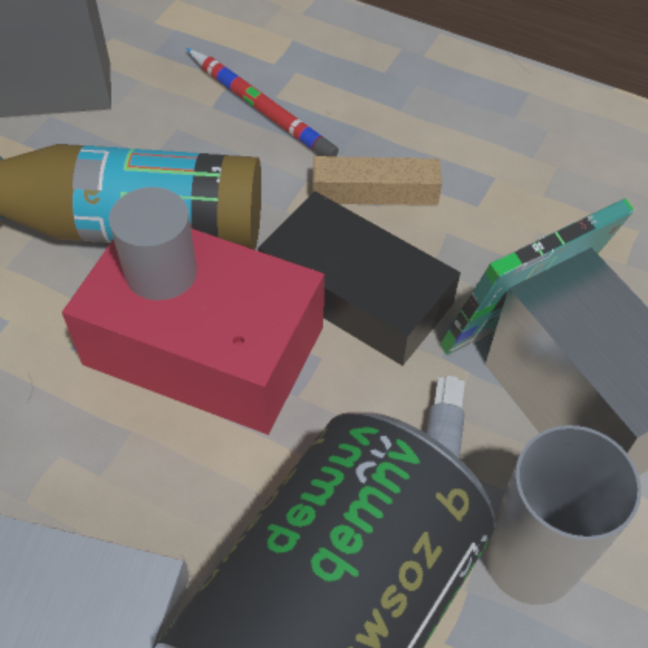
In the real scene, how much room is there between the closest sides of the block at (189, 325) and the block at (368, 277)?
0.4cm
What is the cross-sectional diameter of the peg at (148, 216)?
3.1cm
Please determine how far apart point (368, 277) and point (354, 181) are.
6.6cm
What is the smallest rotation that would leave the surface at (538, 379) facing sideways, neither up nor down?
0 deg
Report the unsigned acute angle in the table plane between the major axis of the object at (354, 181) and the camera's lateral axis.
0 deg
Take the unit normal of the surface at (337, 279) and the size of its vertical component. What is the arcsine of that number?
90 deg
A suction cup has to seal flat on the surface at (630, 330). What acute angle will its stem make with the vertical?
0 deg
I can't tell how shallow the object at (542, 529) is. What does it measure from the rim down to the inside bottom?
7.2cm
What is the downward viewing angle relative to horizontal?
55 deg
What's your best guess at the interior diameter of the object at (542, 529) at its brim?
4.0cm
